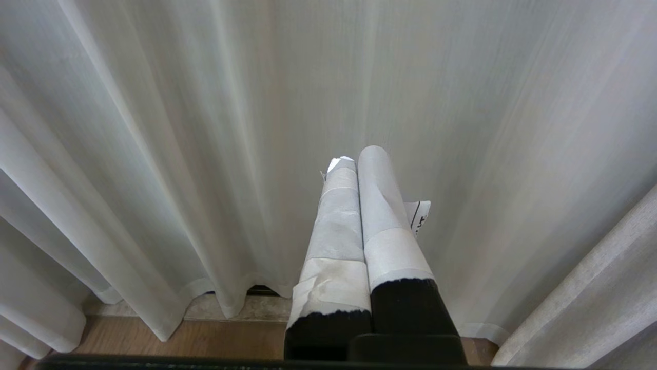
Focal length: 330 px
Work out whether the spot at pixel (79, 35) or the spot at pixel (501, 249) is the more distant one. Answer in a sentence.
That would be the spot at pixel (501, 249).
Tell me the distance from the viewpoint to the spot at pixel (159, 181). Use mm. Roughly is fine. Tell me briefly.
542mm, roughly.
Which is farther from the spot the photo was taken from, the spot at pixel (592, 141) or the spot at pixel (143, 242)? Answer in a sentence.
The spot at pixel (143, 242) is further.
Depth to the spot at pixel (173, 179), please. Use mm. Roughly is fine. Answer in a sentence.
It's 556mm away.
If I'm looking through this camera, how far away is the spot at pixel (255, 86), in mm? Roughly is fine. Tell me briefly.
Roughly 479mm.
